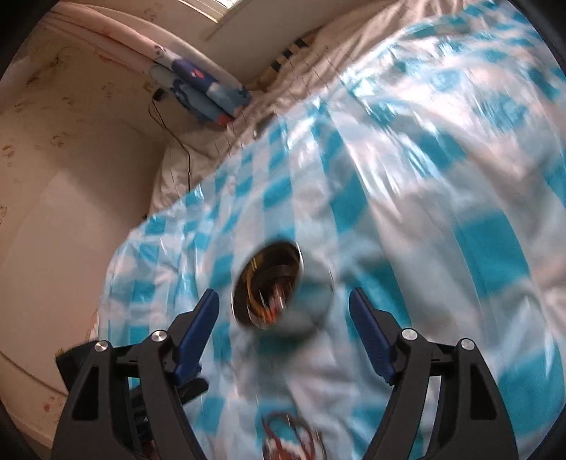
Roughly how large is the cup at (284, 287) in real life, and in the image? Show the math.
True span: about 8.2 cm
Opposite edges: (271, 333), (297, 244)
Span in the image = sqrt((297 - 271)^2 + (333 - 244)^2) = 93 px
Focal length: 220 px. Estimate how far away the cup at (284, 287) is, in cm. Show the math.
Depth = focal length * true span / span in the image = 220 * 8.2 / 93 = 19.4 cm
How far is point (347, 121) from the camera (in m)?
0.283
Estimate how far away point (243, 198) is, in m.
0.446
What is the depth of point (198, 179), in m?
0.751
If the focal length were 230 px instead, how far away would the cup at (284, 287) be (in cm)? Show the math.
Depth = focal length * true span / span in the image = 230 * 8.2 / 93 = 20.3 cm
